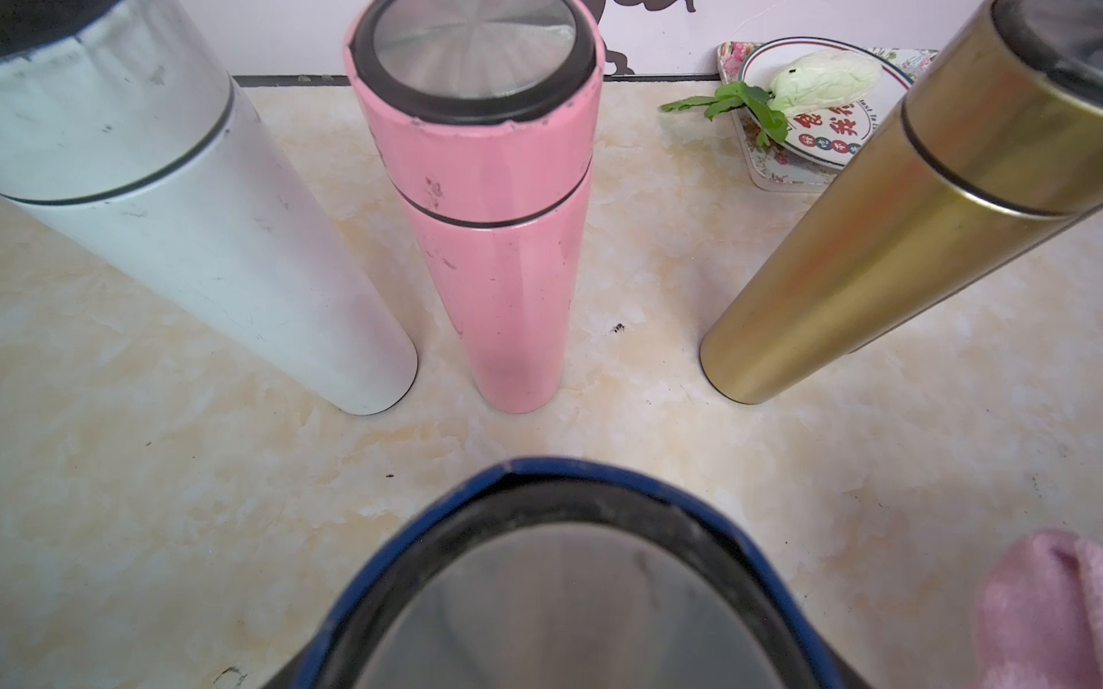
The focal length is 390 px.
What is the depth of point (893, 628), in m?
0.232
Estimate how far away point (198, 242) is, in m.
0.117
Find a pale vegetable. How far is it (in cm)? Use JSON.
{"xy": [829, 77], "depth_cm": 37.7}
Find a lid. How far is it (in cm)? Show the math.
Pixel: (461, 61)
Opposite edges: (354, 62), (595, 62)
Apparent size = 595 - 354 = 241 px
Physical size ≈ 5.4 cm
Depth = focal length × physical size / apparent size = 390 × 5.4 / 241 = 8.7 cm
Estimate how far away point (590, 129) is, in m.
0.098
